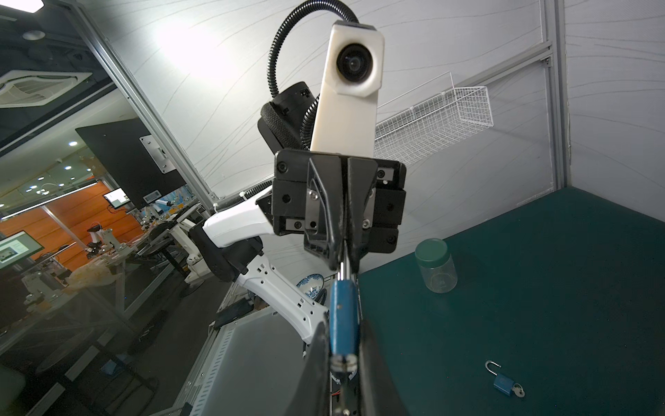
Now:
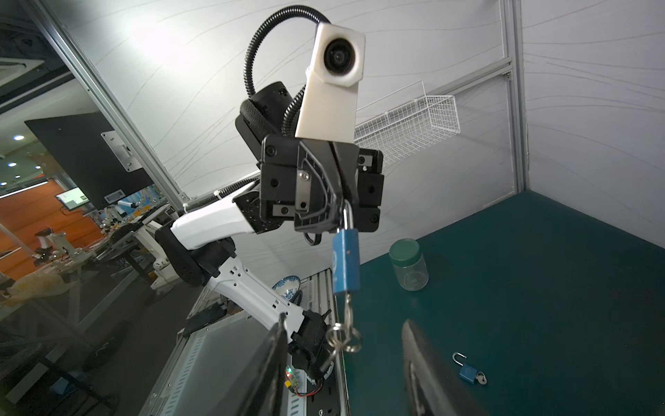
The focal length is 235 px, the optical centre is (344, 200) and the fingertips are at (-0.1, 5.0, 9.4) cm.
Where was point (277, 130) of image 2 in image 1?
[297, 136]
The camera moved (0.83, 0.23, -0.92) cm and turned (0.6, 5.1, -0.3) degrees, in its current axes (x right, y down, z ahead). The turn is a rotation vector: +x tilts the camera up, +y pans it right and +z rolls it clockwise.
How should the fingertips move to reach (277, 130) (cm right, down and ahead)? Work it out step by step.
In image 1: (297, 136)
Lens distortion: small
With the camera's turn undone = (297, 136) rotated by (-0.6, -5.1, 0.3) degrees = (275, 137)
Shift in y = 137 - 130 = 7 px, too small to triangulate
Depth by eye ≈ 24.3 cm
Right of the camera ≈ -7.0 cm
Down from the camera ≈ -6.8 cm
Offset = (right, down, depth) - fingertips = (-7.0, -6.8, 24.3) - (-0.1, 5.0, 9.4) = (-6.9, -11.8, 14.9) cm
Between the fingers? no
